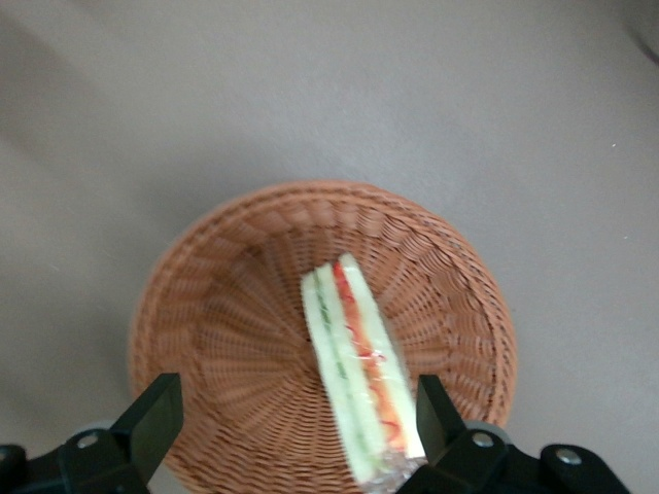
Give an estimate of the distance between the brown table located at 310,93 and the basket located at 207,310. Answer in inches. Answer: 7.8 inches
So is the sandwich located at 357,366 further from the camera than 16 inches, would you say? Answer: No
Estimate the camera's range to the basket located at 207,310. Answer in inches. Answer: 13.2 inches
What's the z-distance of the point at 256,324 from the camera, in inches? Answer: 13.3 inches
